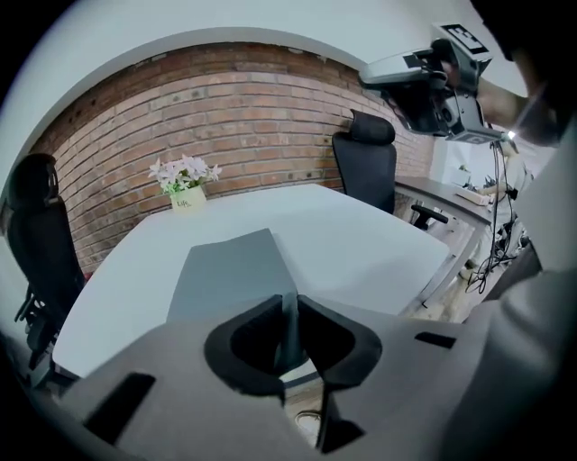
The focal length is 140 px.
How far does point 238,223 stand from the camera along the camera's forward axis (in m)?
0.327

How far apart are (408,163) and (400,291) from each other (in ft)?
4.967

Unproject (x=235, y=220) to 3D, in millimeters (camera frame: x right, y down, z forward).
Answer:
(-141, -27, 346)

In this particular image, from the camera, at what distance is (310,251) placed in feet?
0.755

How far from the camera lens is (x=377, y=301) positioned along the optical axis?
0.141 meters

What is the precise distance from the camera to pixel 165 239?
27.2 centimetres

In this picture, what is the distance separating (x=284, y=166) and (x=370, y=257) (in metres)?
0.587

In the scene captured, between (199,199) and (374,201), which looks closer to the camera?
(199,199)

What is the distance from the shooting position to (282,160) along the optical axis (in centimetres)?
62.0

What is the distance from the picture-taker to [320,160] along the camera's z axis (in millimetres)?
691

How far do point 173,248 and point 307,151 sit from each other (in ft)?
2.274

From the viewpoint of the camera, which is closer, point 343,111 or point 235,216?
point 235,216

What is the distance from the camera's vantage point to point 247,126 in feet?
1.607

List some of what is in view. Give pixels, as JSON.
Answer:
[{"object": "book", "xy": [231, 275]}]

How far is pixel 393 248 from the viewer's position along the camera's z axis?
22.0 centimetres

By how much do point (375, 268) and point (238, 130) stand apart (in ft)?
2.201

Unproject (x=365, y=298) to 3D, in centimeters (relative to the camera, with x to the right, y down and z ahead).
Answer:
(9.6, 8.6, 14.7)

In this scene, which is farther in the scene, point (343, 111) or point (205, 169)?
point (343, 111)
